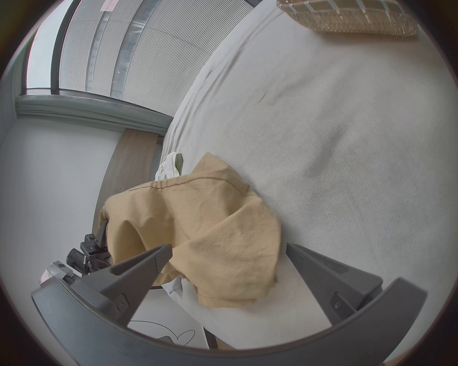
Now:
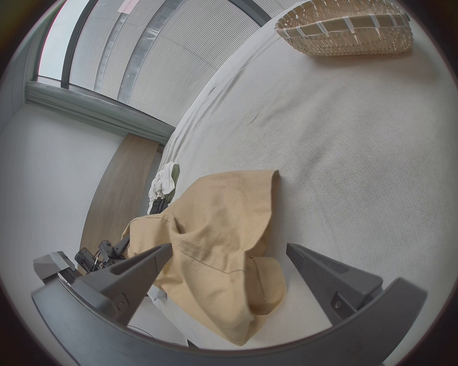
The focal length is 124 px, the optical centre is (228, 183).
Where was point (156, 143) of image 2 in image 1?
[155, 134]
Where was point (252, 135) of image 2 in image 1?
[262, 114]
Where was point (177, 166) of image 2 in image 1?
[179, 155]
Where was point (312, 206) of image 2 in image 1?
[338, 187]
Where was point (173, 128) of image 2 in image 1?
[171, 117]
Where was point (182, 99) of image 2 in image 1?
[177, 87]
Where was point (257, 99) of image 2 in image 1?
[263, 77]
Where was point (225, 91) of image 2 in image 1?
[224, 73]
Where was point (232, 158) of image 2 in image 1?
[242, 140]
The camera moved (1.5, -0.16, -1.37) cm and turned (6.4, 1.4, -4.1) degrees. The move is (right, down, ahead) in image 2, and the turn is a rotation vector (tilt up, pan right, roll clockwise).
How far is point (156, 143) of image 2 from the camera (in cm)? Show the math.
Match in image 1: (155, 134)
Lens distortion: too large to triangulate
Estimated depth ≈ 129.0 cm
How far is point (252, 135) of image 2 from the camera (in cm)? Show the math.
Match in image 1: (262, 114)
Lens distortion: too large to triangulate
Estimated depth ≈ 20.4 cm
